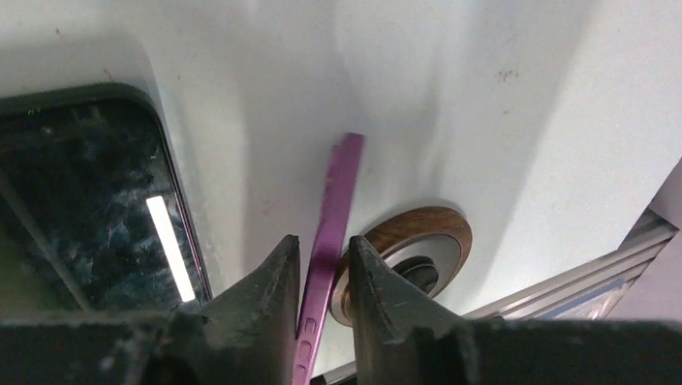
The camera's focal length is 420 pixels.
Input: Where along the depth axis is the surface at column 373, row 236, counting from the camera? I need it in centimeters.
Output: 20.9 cm.
Input: Compute the depth of the surface at column 534, row 168 in camera coordinates. I need it in centimeters.
Output: 24.2 cm.
Input: Camera-to-surface at column 447, row 187 range? I need it in centimeters.
Output: 21.6 cm.
Input: Need to know how much deeper the surface at column 566, row 100 is than the surface at column 293, row 163. I need it in centimeters.
Output: 5.1 cm.
Input: More than 40 cm between the camera and the surface at column 675, row 15? (Y/N)
Output: N.
Input: Where along the depth axis is the surface at column 7, row 303, counting from the camera? I need it in centimeters.
Output: 14.0 cm.
Input: Say how far the surface at column 447, row 187 is from the surface at column 7, row 303. I need it in centimeters.
Output: 19.2 cm.
